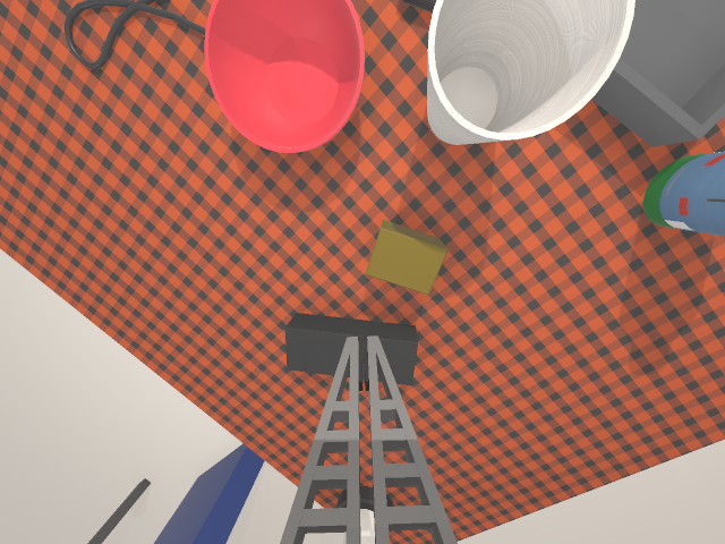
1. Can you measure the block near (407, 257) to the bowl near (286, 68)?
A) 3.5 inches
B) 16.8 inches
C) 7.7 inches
C) 7.7 inches
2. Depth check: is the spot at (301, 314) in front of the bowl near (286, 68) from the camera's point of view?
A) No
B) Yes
A) No
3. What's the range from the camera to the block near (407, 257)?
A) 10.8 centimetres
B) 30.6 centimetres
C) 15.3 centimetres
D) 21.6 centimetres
D) 21.6 centimetres
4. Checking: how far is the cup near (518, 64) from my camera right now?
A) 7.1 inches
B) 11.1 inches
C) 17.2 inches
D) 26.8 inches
A) 7.1 inches
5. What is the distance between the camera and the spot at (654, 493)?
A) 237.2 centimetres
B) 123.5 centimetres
B) 123.5 centimetres
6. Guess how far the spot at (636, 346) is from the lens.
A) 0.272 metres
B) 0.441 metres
A) 0.272 metres
